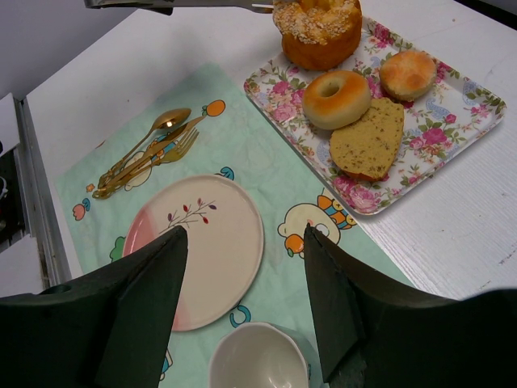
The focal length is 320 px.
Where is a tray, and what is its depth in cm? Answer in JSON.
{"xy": [453, 116], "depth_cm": 38.2}
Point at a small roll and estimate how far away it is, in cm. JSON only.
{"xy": [408, 74], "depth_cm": 38.3}
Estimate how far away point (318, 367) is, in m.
0.316
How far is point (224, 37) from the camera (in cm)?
58.1
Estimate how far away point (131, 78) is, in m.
0.626
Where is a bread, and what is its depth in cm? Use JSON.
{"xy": [365, 145], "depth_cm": 37.9}
